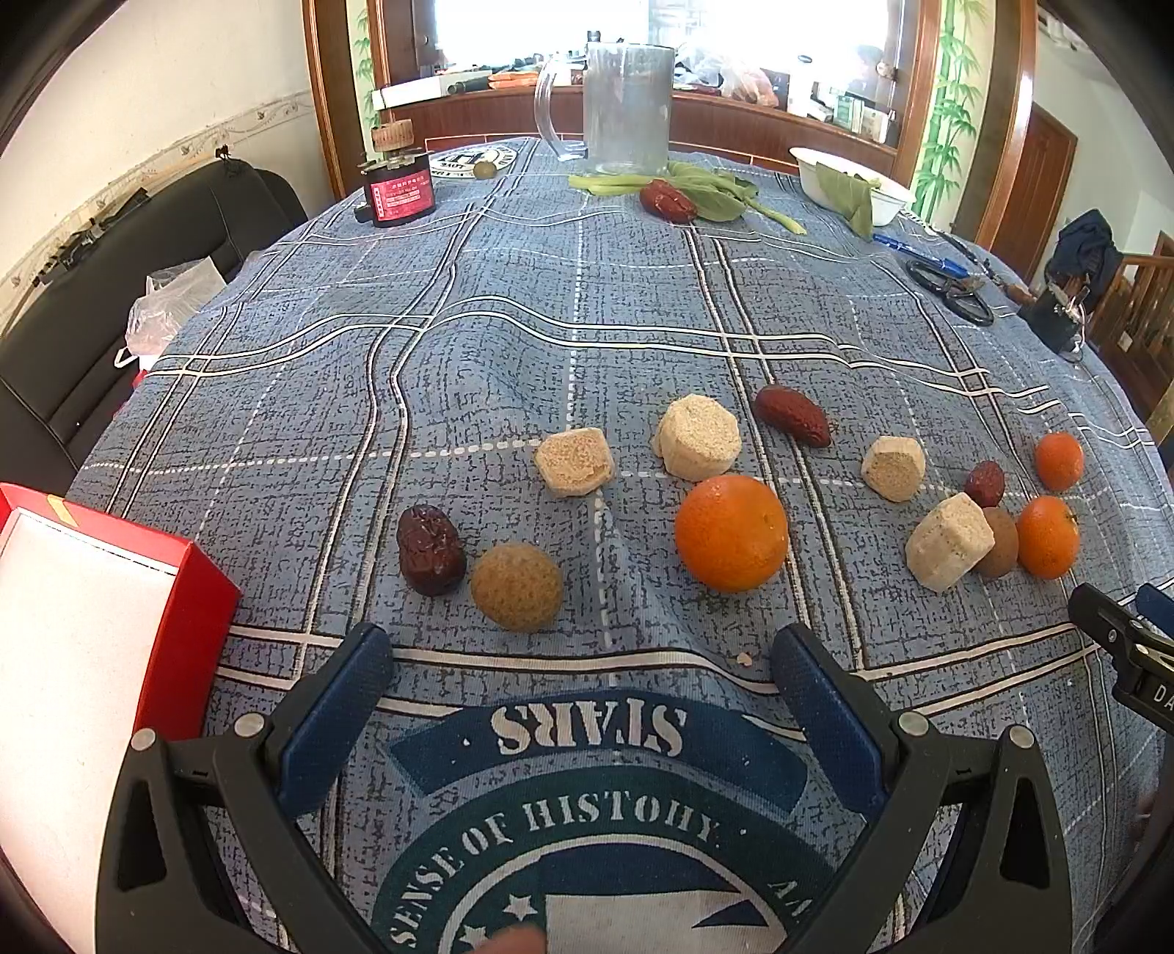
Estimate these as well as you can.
Prompt: With x increasing to the right across the image, is the x-coordinate of the dark red date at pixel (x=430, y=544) less than that of the brown fruit at pixel (x=784, y=409)?
Response: Yes

Prompt: Suppose a calibration error shifted a marker from the brown fruit at pixel (x=784, y=409) to the dark red date. In which direction is the shift, left or right?
Response: Left

